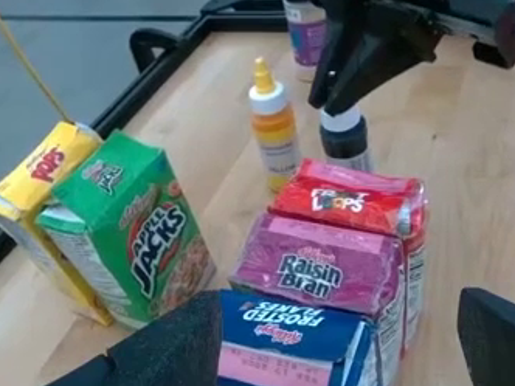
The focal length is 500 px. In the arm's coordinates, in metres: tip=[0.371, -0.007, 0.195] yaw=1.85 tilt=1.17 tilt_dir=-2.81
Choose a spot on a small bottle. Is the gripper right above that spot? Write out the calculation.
Small bottle: at (343, 127)
Spot straight below the gripper: below the picture
Offset right in the picture ~ 0.011 m
Offset up in the picture ~ 0.230 m
Picture right, in the arm's axes = (cos(yaw), sin(yaw)) = (cos(1.85), sin(1.85)) = (-0.276, 0.961)
Picture up, in the arm's axes = (-sin(yaw), cos(yaw)) = (-0.961, -0.276)
Move = offset right * picture right + offset up * picture up = 0.011 * (-0.276, 0.961) + 0.230 * (-0.961, -0.276) = (-0.224, -0.053) m
New position = tip + move = (0.371, -0.007) + (-0.224, -0.053) = (0.147, -0.060) m
Length of the move = sqrt((-0.224)**2 + (-0.053)**2) = 0.230 m
Lined up (within 0.02 m)? 0.230 >= 0.02, so no
